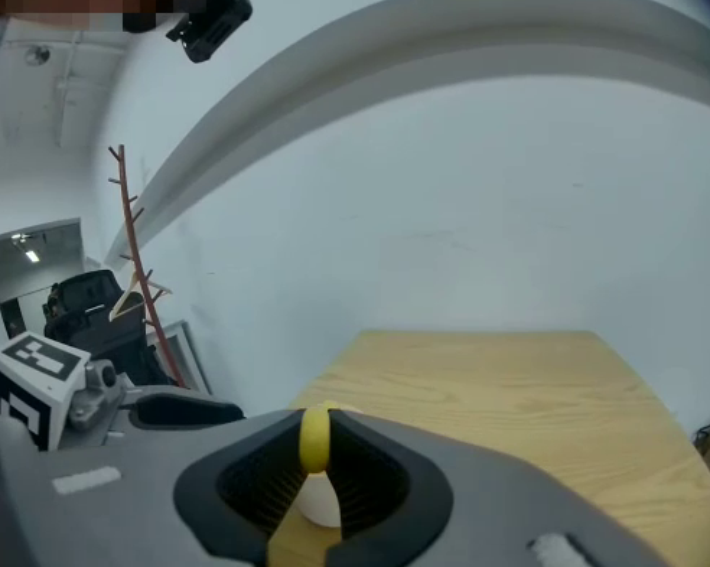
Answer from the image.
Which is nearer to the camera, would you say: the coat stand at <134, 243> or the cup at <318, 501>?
the cup

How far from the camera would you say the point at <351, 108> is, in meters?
about 0.490 m

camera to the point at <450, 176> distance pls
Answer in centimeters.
about 45.7 cm

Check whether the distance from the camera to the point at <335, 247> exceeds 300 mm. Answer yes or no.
yes

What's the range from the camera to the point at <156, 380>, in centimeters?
about 82.6 cm

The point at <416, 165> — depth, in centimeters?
about 47.7 cm

